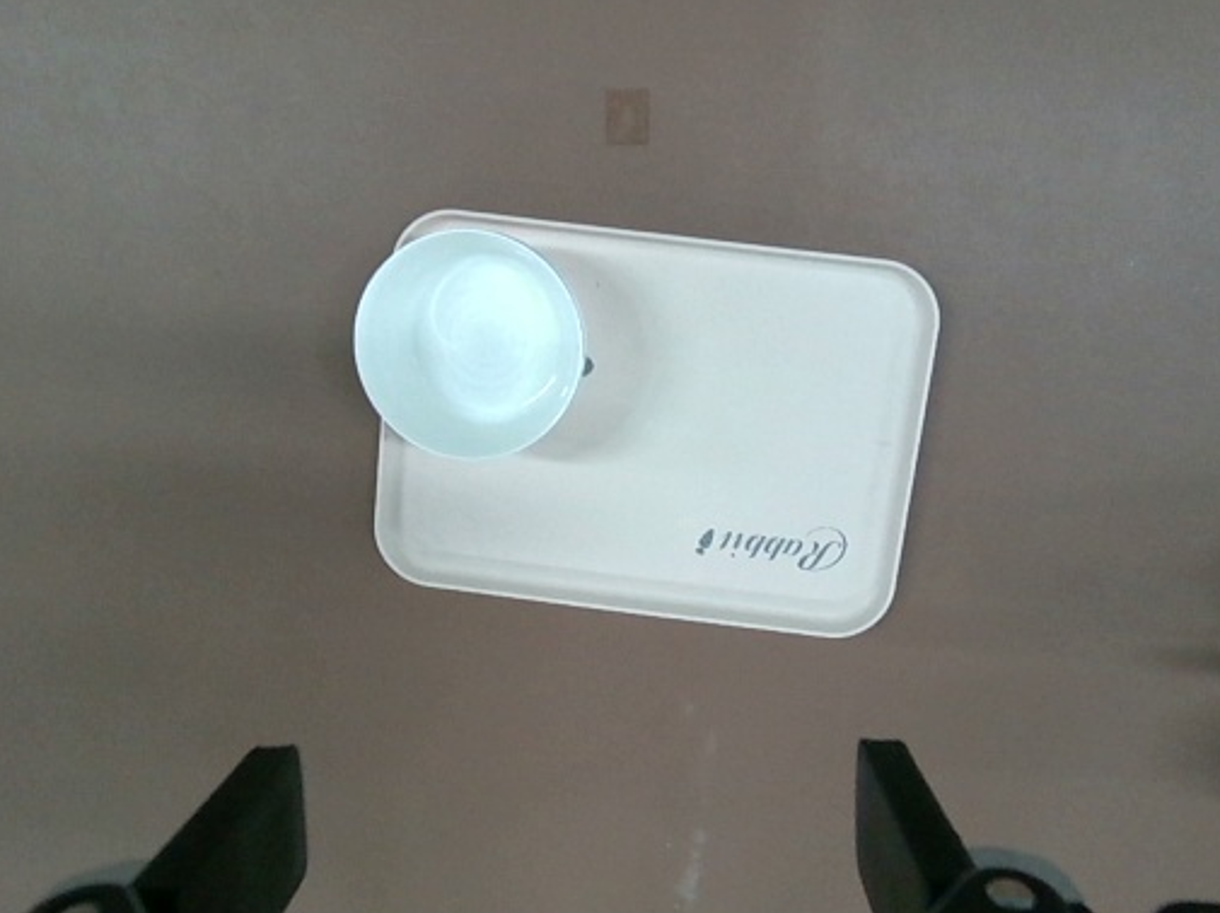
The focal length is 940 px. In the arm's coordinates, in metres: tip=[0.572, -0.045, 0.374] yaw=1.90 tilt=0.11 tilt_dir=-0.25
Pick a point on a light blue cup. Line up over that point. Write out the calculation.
Light blue cup: pixel (472, 349)
Spot straight below the gripper: (666, 394)
Offset right in the picture ~ -0.107 m
Offset up in the picture ~ 0.029 m
Picture right, in the arm's axes = (cos(yaw), sin(yaw)) = (cos(1.90), sin(1.90)) = (-0.323, 0.946)
Picture up, in the arm's axes = (-sin(yaw), cos(yaw)) = (-0.946, -0.323)
Move = offset right * picture right + offset up * picture up = -0.107 * (-0.323, 0.946) + 0.029 * (-0.946, -0.323) = (0.007, -0.111) m
Goal = tip + move = (0.572, -0.045) + (0.007, -0.111) = (0.579, -0.156) m
Length of the move = sqrt(0.007**2 + (-0.111)**2) = 0.111 m
Lined up to begin with (within 0.02 m)? 0.111 >= 0.02, so no
